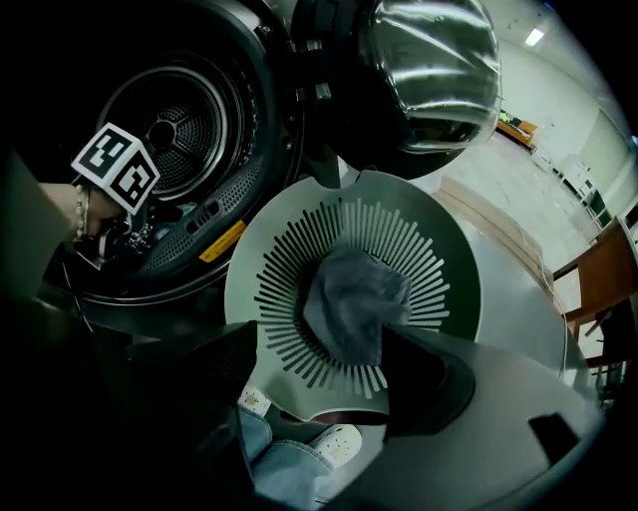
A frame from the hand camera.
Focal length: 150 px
Of the two, the spot at pixel (234, 309) and the grey cloth at (349, 298), the one nearest the camera is the spot at pixel (234, 309).
The real-world distance between the grey cloth at (349, 298) and the spot at pixel (188, 219) is approximately 33.0 centimeters.
The spot at pixel (342, 251) sits 38.2 centimeters from the camera.
From where the picture was taken, the spot at pixel (232, 232) is about 24.0 centimeters away.
